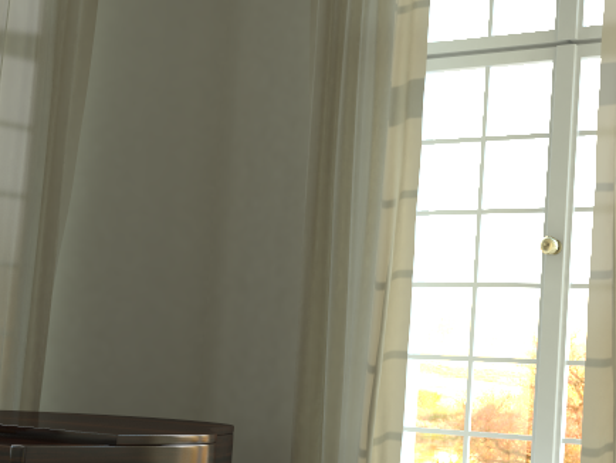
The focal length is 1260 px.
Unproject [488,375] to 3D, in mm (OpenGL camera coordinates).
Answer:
(695, -554, -4793)

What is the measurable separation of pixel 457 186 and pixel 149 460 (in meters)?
2.16

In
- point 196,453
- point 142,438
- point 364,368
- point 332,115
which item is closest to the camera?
point 142,438

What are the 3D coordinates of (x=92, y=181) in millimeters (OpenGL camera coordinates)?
(-860, 199, -5267)

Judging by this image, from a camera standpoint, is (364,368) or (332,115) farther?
(332,115)

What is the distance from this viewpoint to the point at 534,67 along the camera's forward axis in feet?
16.0

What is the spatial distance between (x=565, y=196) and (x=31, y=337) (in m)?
2.10

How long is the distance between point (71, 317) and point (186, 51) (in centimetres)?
119

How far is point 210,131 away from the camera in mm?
5357

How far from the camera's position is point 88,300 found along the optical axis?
521cm

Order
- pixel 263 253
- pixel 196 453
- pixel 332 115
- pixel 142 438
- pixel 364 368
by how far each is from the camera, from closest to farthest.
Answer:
pixel 142 438, pixel 196 453, pixel 364 368, pixel 332 115, pixel 263 253

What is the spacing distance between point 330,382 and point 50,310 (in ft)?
3.71

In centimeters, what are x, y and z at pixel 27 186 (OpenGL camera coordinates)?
(-107, 17, -505)

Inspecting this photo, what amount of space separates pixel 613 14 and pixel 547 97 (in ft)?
2.30

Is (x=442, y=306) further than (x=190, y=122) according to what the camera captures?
No

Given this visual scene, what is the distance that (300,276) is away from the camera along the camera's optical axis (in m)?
5.00

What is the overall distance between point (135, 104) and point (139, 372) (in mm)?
1097

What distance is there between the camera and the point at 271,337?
505 centimetres

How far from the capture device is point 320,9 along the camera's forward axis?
16.0ft

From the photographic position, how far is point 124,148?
530 centimetres

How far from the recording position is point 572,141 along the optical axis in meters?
4.71

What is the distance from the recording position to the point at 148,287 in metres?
5.25

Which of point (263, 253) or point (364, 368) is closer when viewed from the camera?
point (364, 368)
